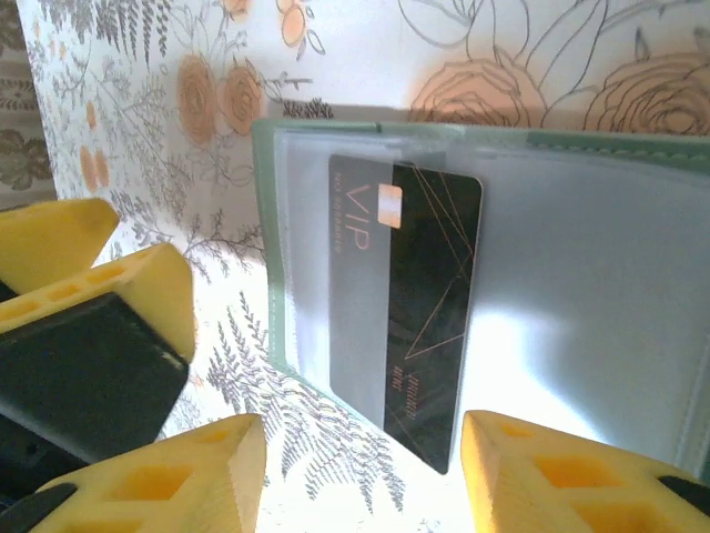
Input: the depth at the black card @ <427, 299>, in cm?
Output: 11.4
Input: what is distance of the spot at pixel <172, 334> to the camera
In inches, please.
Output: 5.1
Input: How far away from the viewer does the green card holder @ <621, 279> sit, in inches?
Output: 3.2
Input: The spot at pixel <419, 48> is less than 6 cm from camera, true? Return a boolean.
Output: false
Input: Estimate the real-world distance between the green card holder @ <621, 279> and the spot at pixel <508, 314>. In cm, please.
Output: 2.5
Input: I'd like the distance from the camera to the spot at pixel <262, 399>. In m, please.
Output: 0.221
